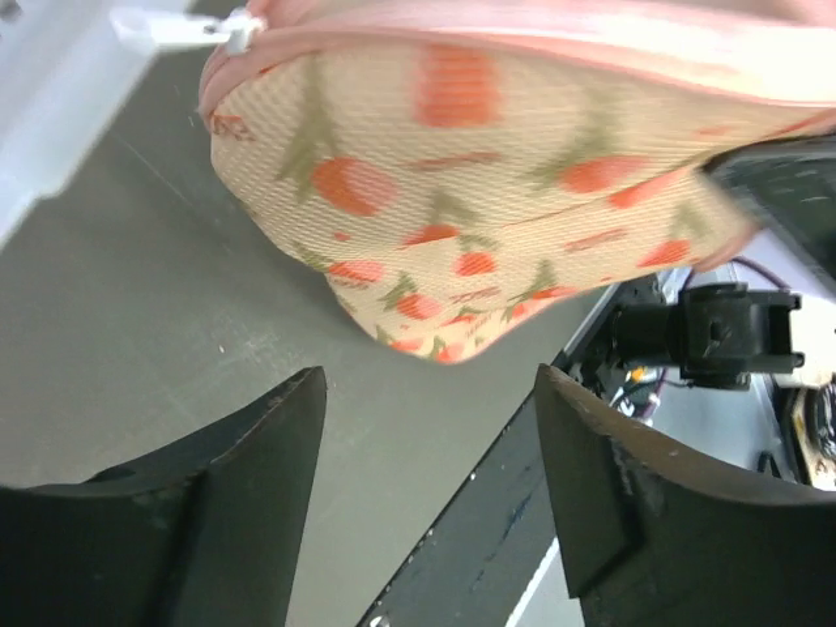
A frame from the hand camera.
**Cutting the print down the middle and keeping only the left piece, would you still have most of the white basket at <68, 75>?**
yes

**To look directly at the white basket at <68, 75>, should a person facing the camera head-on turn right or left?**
right

